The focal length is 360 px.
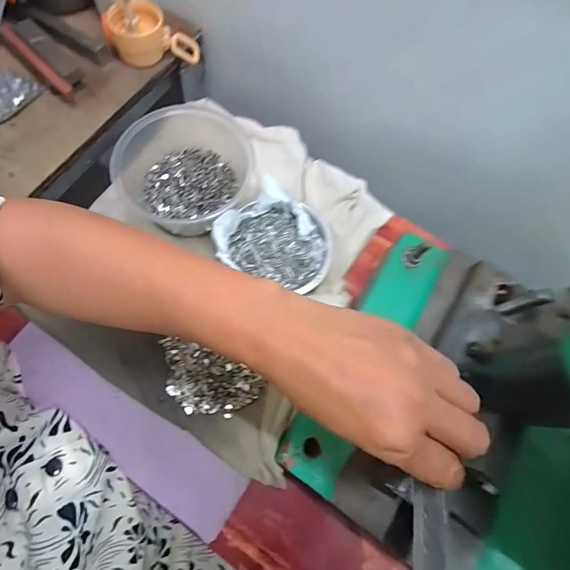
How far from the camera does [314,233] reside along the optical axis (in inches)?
16.32

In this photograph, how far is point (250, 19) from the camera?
1.937 feet

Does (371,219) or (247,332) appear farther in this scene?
(371,219)

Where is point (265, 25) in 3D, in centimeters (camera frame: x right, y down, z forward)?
(-3.8, -47.6, 62.1)

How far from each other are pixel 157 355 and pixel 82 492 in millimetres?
126

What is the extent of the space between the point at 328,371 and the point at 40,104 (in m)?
0.458

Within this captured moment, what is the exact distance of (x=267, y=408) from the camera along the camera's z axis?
33.9cm

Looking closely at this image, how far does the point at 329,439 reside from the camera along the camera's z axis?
0.318 m

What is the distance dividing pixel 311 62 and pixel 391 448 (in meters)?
0.814

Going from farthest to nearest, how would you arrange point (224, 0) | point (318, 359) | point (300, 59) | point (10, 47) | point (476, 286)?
point (300, 59)
point (224, 0)
point (10, 47)
point (476, 286)
point (318, 359)

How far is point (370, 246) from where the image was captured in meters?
0.434

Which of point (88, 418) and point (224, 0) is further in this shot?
point (224, 0)

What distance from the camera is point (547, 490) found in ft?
1.041

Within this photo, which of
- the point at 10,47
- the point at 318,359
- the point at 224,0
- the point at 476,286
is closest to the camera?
the point at 318,359

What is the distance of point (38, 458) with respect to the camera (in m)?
0.257

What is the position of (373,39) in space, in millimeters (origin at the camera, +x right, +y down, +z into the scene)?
(183, -523, 749)

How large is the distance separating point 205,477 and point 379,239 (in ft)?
1.039

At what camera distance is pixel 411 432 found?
0.567 ft

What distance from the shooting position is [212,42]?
61.8 cm

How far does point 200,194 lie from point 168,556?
1.313 ft

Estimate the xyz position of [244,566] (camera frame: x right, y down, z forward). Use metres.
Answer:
(-0.038, 0.242, 0.327)

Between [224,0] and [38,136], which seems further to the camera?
[224,0]
